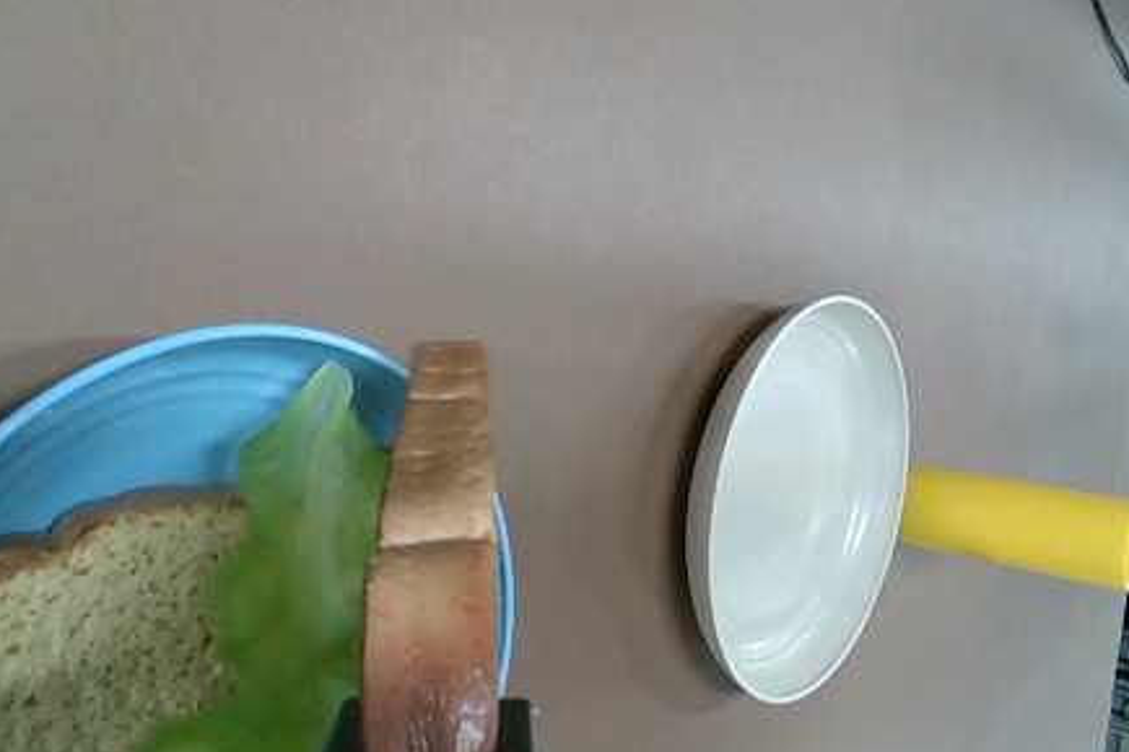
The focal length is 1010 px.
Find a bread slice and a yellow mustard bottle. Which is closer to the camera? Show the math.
Bread slice: pixel (48, 652), depth ≈ 23.4 cm
Yellow mustard bottle: pixel (1096, 538), depth ≈ 52.1 cm
Depths: 23.4 < 52.1
Answer: bread slice
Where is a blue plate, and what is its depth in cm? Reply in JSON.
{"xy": [162, 413], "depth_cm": 25.2}
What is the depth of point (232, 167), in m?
0.270
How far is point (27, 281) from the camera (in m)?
0.235
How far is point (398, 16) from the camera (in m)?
0.303
